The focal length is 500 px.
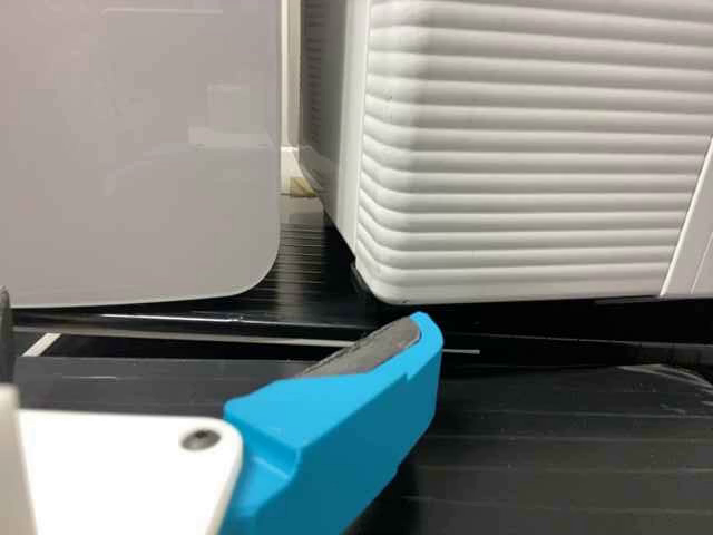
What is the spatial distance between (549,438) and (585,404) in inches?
1.58

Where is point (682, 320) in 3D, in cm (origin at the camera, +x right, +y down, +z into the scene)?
(21.2, 3.5, 32.8)

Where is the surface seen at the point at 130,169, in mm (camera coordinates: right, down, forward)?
(-114, -49, 256)

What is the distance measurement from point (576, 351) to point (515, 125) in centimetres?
15.1

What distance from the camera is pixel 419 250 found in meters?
0.24

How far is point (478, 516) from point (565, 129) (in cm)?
16.8

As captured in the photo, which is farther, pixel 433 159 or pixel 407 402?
pixel 433 159

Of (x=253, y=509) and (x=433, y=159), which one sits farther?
(x=433, y=159)

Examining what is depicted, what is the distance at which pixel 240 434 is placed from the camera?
8.0 centimetres

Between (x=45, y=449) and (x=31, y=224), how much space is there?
22.9cm

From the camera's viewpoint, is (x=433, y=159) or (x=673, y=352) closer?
(x=433, y=159)

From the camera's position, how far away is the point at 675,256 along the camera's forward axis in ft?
0.87

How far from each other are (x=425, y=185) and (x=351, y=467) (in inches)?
6.19

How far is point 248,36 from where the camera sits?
9.45 inches

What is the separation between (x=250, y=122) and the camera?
25.8 centimetres

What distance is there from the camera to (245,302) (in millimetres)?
317

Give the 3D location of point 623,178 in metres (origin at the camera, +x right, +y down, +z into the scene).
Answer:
(0.128, -0.042, 0.243)

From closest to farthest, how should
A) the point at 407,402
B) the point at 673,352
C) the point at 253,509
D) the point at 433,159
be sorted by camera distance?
the point at 253,509 → the point at 407,402 → the point at 433,159 → the point at 673,352

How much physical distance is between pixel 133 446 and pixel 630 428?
246 millimetres

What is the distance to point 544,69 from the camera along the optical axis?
0.22 meters

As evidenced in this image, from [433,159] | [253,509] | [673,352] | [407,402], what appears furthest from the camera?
[673,352]

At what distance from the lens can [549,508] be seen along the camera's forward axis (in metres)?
0.20

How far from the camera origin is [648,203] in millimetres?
251
